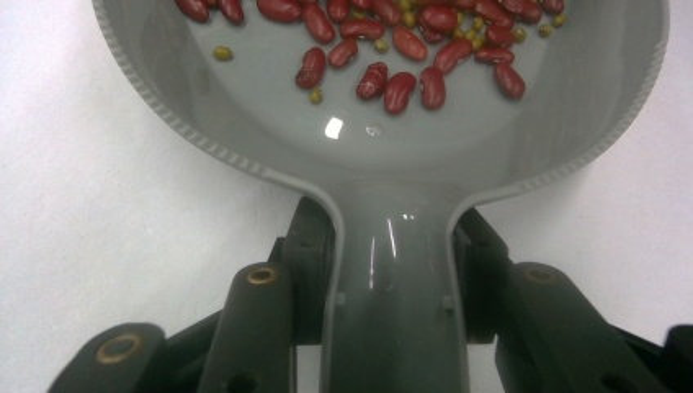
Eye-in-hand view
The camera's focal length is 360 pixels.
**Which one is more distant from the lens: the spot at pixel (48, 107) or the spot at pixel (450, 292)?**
spot at pixel (48, 107)

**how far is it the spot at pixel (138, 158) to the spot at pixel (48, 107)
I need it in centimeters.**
3.6

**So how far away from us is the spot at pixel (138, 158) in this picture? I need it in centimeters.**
11.6

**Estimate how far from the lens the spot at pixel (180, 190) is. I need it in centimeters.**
11.5

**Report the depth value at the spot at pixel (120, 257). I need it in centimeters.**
10.8

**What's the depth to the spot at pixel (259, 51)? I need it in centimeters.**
11.8

